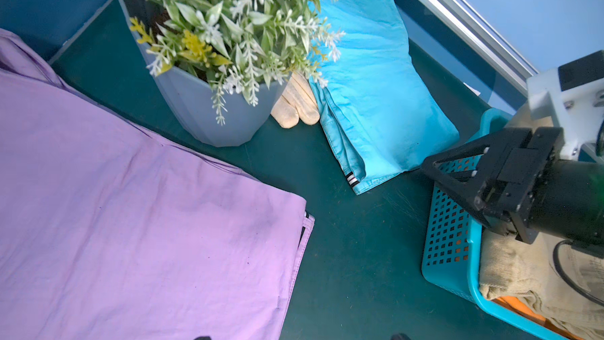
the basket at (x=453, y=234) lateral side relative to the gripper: right
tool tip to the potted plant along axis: 3 inches
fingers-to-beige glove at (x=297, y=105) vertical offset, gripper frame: up by 2 inches
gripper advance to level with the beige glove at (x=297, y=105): 11 inches
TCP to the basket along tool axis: 7 inches
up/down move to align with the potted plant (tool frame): up by 4 inches
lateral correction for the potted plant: left
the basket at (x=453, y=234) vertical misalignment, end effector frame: down by 3 inches
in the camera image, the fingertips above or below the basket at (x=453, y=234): below
